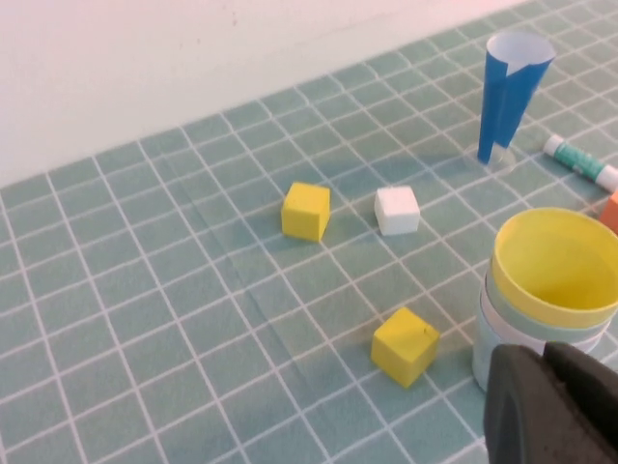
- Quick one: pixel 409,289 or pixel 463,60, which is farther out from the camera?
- pixel 463,60
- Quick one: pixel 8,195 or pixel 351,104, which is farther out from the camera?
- pixel 351,104
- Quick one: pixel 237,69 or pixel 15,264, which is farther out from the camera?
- pixel 237,69
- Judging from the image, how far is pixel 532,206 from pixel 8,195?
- around 51 cm
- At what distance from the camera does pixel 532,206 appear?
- around 56 cm
